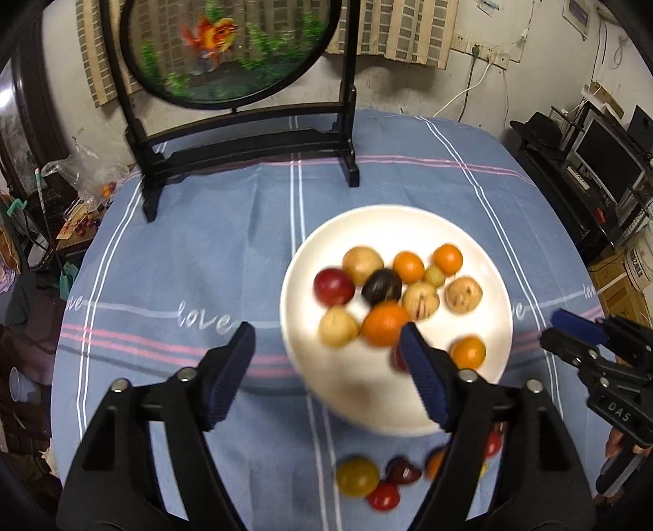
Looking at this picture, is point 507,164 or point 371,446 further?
point 507,164

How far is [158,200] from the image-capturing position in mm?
346

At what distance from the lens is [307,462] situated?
0.17 metres

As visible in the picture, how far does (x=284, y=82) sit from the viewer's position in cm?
28.2

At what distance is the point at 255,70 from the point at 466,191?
1.230 ft

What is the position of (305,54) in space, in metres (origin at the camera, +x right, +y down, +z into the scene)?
(-0.029, -0.274, 0.254)

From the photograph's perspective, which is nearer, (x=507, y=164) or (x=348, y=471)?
(x=348, y=471)

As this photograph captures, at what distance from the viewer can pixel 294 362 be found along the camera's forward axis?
0.20 metres

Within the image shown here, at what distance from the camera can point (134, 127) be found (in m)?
0.26

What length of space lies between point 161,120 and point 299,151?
913 millimetres

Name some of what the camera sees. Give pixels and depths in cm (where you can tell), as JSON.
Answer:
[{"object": "white plate", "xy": [367, 228], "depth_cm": 29.7}, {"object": "bench", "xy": [204, 245], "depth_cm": 29.8}, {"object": "loose fruits", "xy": [357, 476]}]

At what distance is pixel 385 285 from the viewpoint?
0.23 m

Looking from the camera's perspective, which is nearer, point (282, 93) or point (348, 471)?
point (348, 471)

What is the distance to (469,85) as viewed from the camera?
0.78 metres

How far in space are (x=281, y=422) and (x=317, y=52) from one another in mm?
434

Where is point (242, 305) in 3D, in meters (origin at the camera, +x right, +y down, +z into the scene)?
(-0.091, 0.050, 0.258)

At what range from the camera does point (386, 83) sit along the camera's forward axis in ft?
2.69

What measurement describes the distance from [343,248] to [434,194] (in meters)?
0.19
